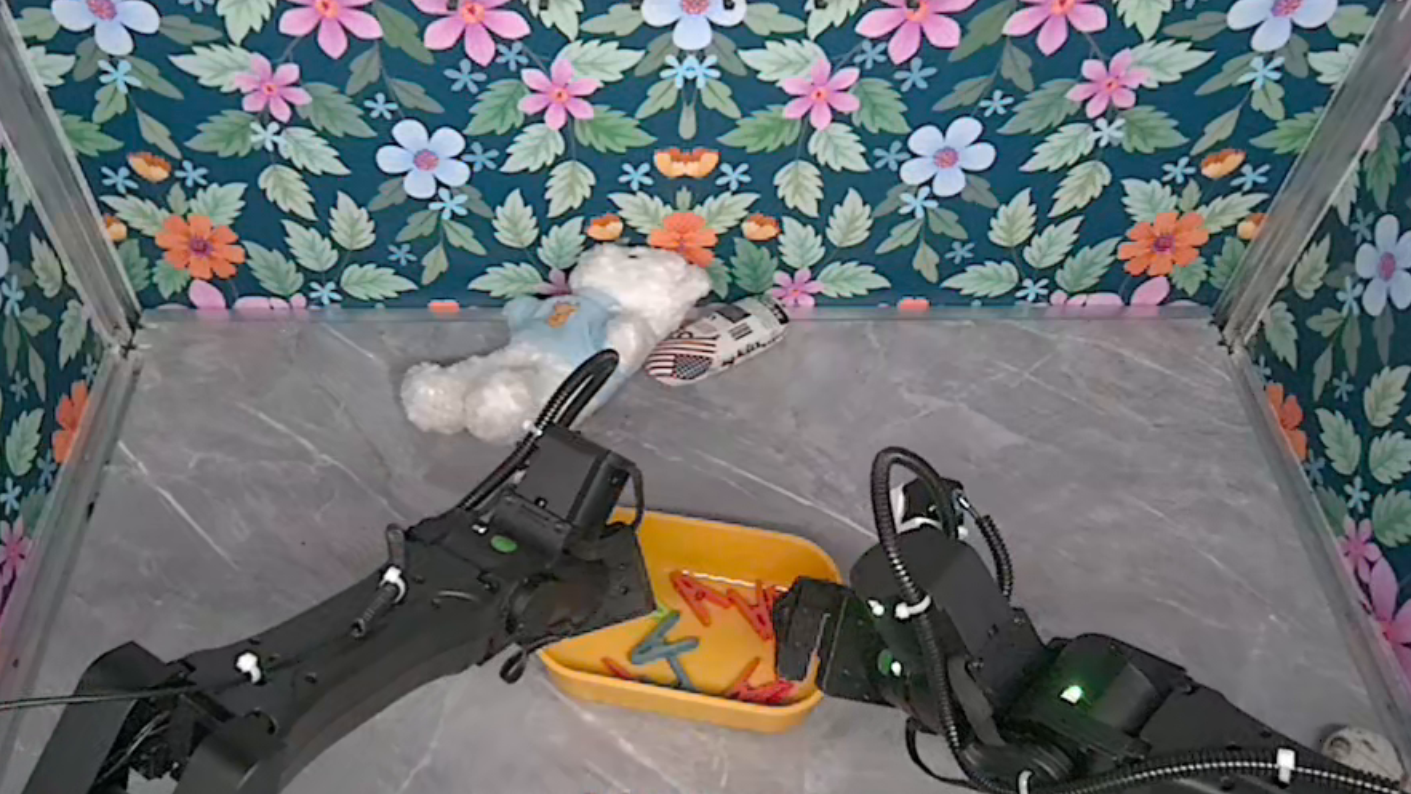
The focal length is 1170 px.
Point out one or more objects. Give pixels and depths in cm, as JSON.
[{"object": "small printed pouch", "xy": [723, 330], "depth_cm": 116.4}]
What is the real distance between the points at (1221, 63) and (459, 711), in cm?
86.9
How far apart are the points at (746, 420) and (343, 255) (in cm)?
44.9
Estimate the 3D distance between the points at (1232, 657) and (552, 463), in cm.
63.3
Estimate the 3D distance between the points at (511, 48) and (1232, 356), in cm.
83.0
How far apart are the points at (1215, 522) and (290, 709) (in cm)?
88.5
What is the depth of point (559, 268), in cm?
121.4
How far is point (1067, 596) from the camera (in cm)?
102.2
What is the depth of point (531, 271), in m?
1.225
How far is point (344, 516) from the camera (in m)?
1.074
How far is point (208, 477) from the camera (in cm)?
110.7
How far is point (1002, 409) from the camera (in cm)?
115.8
